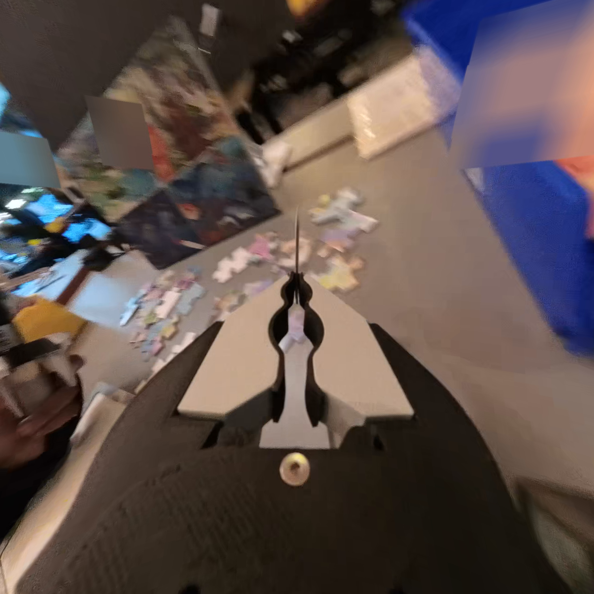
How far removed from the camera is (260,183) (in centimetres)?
33.7

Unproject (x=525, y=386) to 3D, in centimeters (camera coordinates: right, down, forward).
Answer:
(11.7, 4.6, 12.8)

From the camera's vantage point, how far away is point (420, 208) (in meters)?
0.227

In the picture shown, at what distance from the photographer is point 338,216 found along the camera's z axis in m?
0.283

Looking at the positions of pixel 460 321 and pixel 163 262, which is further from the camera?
pixel 163 262

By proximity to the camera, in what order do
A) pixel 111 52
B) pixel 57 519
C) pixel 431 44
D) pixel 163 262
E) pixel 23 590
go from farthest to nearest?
pixel 163 262
pixel 111 52
pixel 57 519
pixel 431 44
pixel 23 590

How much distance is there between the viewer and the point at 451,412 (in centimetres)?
6.5

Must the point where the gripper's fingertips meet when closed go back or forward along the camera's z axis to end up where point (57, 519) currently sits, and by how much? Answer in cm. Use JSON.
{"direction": "forward", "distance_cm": 11.6}

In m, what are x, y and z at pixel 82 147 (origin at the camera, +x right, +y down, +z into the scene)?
(-0.314, -0.219, 0.365)

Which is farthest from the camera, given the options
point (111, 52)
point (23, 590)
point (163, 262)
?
point (163, 262)

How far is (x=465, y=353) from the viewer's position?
0.150 meters

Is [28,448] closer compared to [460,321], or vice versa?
[460,321]

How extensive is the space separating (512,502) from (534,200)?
9.8cm

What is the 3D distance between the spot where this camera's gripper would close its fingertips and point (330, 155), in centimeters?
30.4

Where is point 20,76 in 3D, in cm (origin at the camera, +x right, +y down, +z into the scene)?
(-40.9, -32.7, 36.9)

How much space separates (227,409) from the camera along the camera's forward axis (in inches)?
2.54

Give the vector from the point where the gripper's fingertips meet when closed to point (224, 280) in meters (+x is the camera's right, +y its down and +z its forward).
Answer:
(-0.100, -0.008, 0.191)

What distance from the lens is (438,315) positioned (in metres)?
0.169

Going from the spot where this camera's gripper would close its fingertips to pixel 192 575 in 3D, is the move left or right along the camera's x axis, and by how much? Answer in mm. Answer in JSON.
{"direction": "left", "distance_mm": 16}

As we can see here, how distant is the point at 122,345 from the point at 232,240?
25.0cm

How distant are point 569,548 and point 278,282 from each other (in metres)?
0.153

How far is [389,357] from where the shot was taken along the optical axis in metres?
0.080

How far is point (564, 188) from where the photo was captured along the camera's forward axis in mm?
70

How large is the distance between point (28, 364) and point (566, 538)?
17.19 inches

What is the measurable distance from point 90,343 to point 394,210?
58.6cm

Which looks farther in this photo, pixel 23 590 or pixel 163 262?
pixel 163 262

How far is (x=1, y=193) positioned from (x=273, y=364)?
571.3 cm
